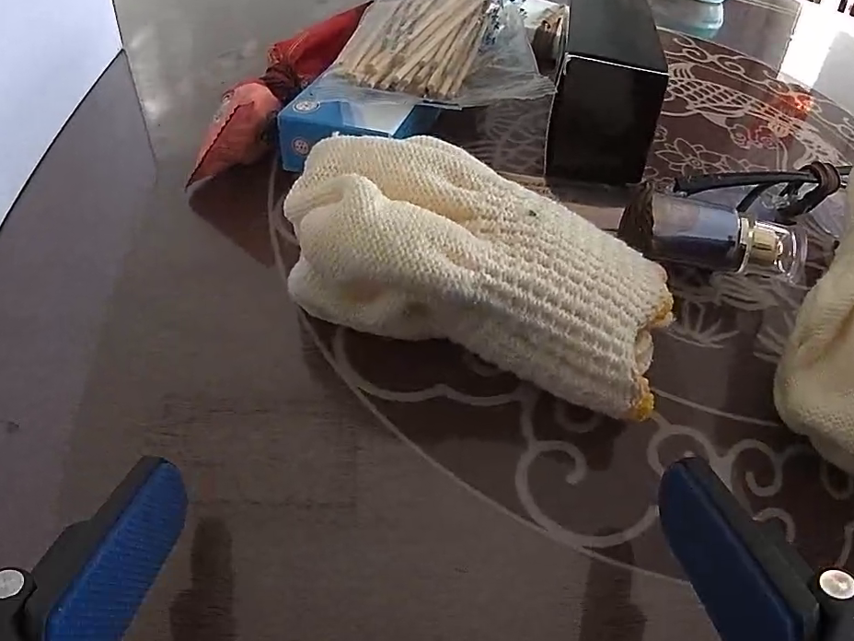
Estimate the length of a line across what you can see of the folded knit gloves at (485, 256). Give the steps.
True size ~ 4.3 cm
Endpoints: (455, 344), (511, 180)
Size in pixels = sqrt((511 - 455)**2 + (344 - 180)**2) = 173 px
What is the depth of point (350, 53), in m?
0.19
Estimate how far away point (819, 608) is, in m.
0.06
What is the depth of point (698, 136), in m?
0.23
